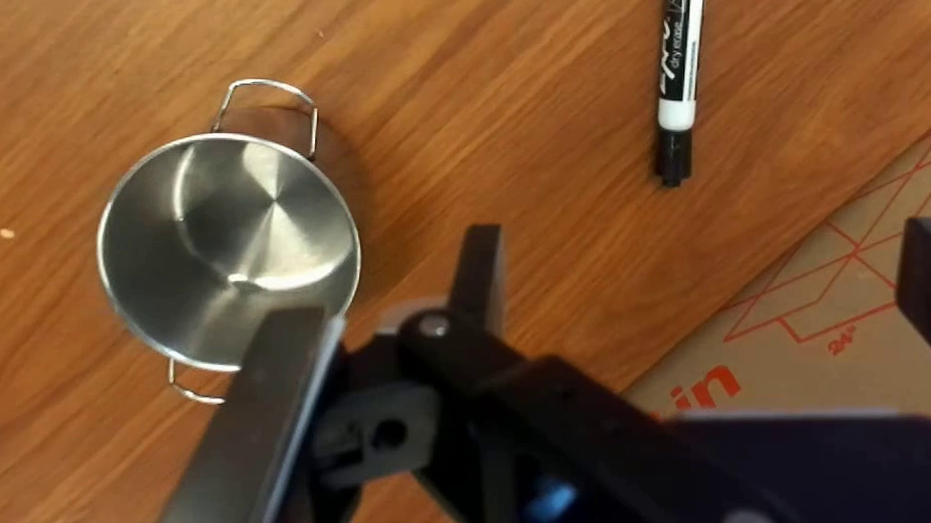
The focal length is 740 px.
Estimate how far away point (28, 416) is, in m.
0.354
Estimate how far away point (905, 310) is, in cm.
16.1
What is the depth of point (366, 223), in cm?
35.0
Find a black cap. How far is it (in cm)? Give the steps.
Position in the image: (673, 160)
Edges: (673, 130), (673, 186)
Size in the image = 186 - 130 = 56 px
Real size ≈ 2.7 cm
Distance = focal length · real size / size in the image = 740 · 2.7 / 56 = 35.7 cm
